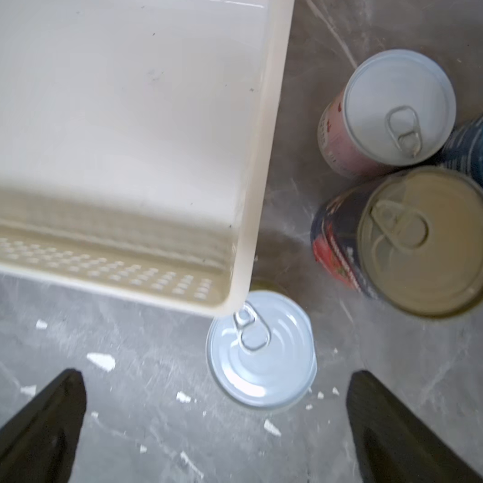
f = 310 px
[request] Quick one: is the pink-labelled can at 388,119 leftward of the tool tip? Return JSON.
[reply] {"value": false}
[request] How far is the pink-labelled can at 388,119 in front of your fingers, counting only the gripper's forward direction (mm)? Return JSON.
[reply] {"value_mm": 146}
